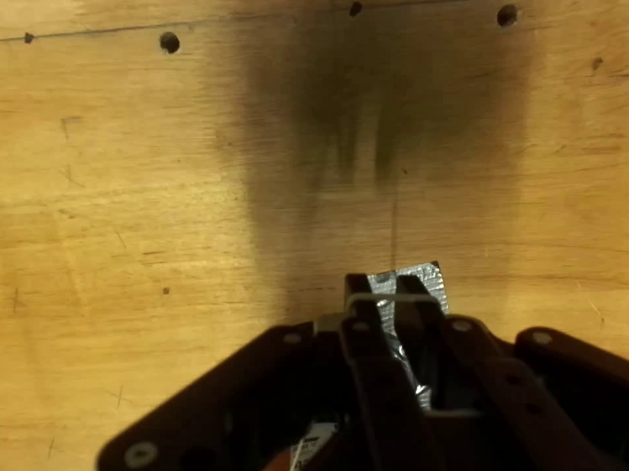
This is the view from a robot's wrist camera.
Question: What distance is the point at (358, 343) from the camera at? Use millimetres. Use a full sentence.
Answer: The point at (358, 343) sits 119 millimeters from the camera.

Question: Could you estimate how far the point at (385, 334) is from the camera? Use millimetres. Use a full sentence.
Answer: The distance between the camera and the point at (385, 334) comes out to 129 millimeters.

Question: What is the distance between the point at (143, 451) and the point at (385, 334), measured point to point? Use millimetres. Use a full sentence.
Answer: The actual distance between the point at (143, 451) and the point at (385, 334) is close to 68 millimeters.

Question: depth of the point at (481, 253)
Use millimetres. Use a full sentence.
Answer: From the look of it, the point at (481, 253) is 266 millimeters from the camera.

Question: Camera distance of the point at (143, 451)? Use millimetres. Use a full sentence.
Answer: From where the picture was taken, the point at (143, 451) is about 82 millimeters away.

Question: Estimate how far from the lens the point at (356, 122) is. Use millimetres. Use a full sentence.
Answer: The estimated depth of the point at (356, 122) from the camera is 241 millimeters.

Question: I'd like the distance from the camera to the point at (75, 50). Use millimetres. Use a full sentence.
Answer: From the viewpoint of this photo, the point at (75, 50) is 228 millimeters away.

